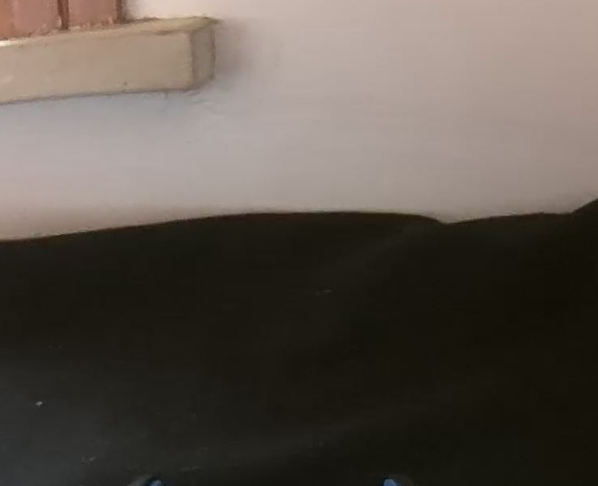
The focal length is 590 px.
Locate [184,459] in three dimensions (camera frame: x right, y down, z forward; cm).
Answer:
(-3.0, 5.6, 14.8)

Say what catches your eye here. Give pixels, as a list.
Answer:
- black garment [227, 333]

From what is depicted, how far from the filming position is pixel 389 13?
0.846 ft

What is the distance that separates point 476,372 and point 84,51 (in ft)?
0.648

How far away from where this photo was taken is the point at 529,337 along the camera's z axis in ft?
0.682

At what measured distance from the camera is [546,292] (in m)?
0.227

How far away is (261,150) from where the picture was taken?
28.9cm

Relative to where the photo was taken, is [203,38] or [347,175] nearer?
[203,38]

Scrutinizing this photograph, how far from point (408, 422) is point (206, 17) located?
0.642 ft

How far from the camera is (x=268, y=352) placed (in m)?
0.194

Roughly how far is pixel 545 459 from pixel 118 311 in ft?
0.480

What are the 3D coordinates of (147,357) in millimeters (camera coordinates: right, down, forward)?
(-49, 36, 186)

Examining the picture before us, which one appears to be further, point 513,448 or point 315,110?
point 315,110

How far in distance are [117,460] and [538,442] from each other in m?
0.117

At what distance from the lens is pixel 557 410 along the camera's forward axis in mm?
177

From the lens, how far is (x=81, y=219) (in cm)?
30.6

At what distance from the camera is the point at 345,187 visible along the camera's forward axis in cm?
29.6

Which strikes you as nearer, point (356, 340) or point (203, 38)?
point (356, 340)
